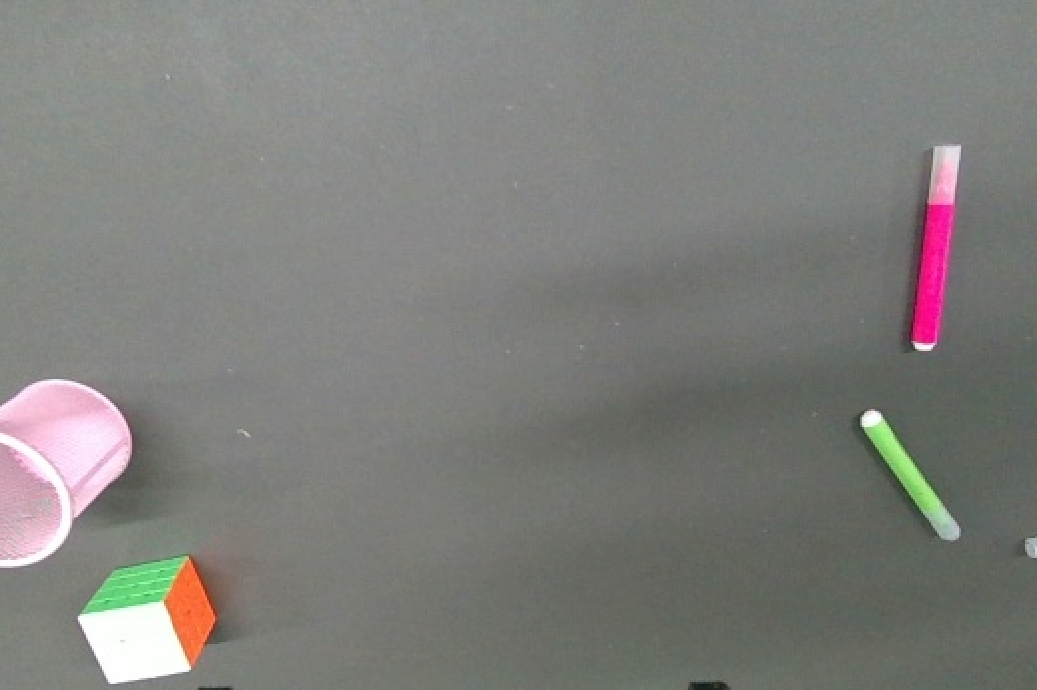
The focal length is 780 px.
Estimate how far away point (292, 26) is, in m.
0.44
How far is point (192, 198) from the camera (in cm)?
47.2
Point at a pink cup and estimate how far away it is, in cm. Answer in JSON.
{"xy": [0, 485], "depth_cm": 49.3}
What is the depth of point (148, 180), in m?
0.47
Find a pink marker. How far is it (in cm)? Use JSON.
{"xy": [940, 214], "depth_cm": 48.7}
